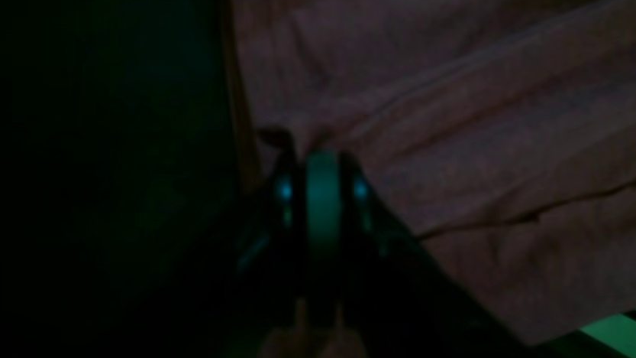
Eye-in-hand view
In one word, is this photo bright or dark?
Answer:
Dark
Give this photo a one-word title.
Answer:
Fabric
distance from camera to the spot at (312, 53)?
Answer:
~6.7 in
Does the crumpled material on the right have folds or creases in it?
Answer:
Yes, it has several.
